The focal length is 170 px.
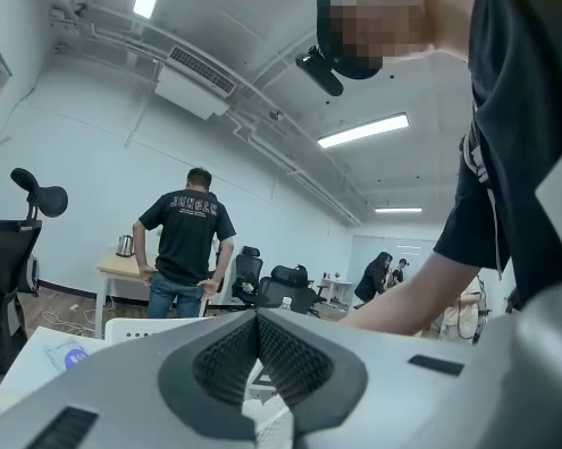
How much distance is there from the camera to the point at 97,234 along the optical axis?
1.42m

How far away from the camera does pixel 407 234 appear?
491.5 centimetres

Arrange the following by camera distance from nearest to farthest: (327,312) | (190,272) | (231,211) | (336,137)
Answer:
(190,272)
(336,137)
(231,211)
(327,312)

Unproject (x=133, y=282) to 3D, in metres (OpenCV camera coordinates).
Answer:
(-1.991, 0.816, 1.764)

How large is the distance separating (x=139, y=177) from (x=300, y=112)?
2.90 m

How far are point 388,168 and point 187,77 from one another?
4649 mm

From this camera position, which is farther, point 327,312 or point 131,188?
point 327,312

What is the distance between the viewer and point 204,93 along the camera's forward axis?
1718 mm

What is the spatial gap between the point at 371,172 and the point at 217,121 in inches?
159.55

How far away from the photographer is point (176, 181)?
85.99 inches

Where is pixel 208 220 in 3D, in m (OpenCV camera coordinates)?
(-0.468, -0.026, 1.042)

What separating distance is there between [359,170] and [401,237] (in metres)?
2.57

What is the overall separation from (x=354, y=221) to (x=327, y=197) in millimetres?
1908

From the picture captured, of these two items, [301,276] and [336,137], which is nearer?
[301,276]

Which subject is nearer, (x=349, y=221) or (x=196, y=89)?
(x=196, y=89)

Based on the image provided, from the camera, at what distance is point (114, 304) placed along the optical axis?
1.50m

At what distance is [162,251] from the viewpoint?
92.9 cm

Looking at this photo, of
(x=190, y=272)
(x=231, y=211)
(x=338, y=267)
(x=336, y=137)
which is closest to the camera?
(x=190, y=272)

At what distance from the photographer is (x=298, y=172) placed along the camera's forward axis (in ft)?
11.14

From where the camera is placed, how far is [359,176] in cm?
477.5

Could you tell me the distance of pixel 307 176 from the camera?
3.36 m

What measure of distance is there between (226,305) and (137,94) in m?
3.75

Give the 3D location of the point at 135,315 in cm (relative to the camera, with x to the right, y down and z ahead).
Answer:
(-178.1, 116.9, 153.4)
